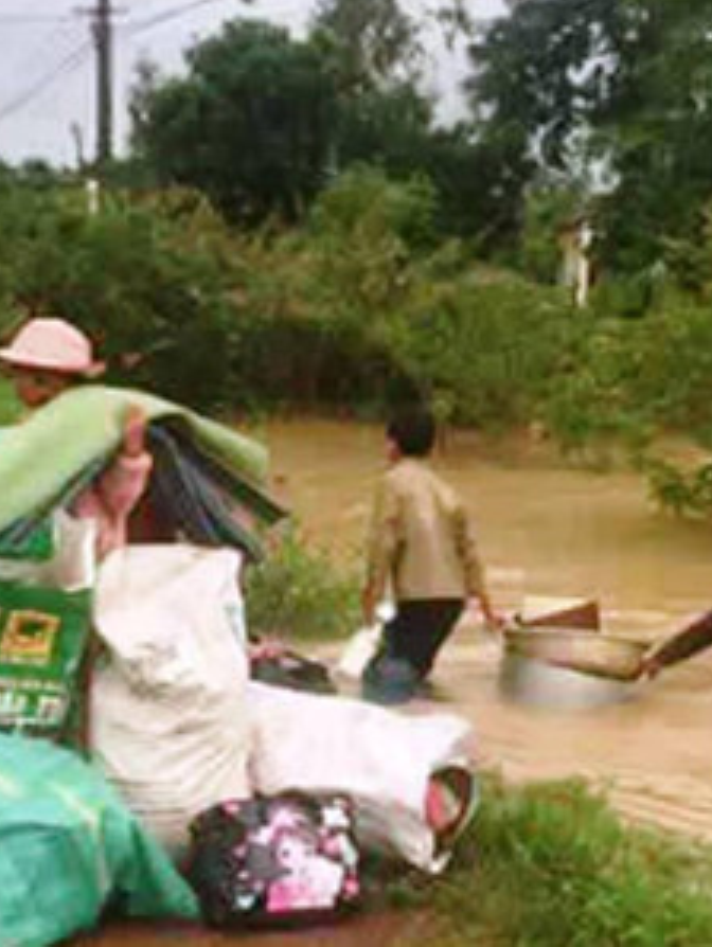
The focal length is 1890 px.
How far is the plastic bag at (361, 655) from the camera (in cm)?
672.5
